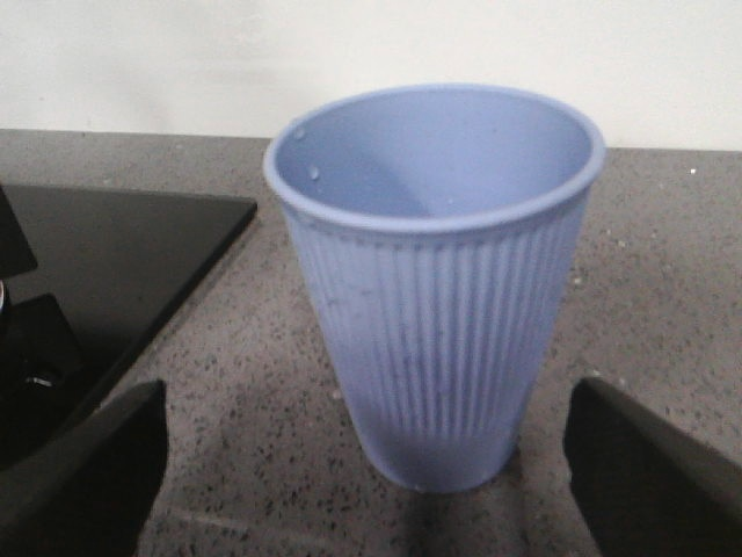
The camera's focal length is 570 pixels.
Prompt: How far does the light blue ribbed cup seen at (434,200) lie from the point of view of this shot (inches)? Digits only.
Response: 7.3

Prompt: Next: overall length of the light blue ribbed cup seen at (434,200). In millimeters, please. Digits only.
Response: 109

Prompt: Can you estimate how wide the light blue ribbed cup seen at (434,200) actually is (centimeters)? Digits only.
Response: 7.0

